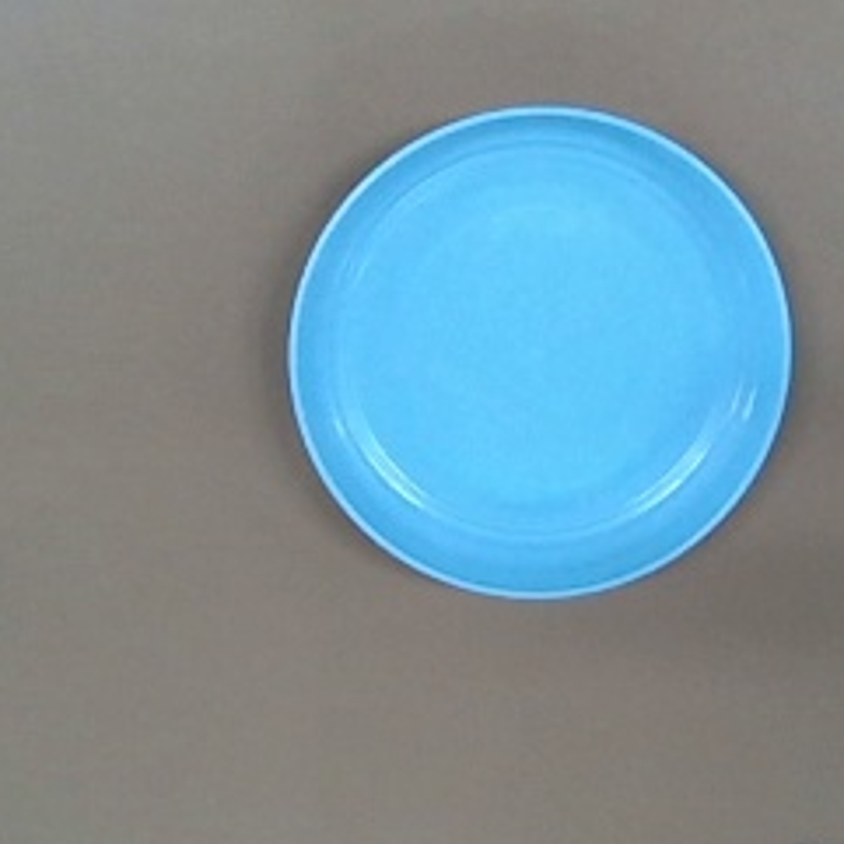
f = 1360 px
The physical width of the plate at x=537, y=309 comes out to 7.7 in.
The camera is separated from the plate at x=537, y=309 by 21.4 in.
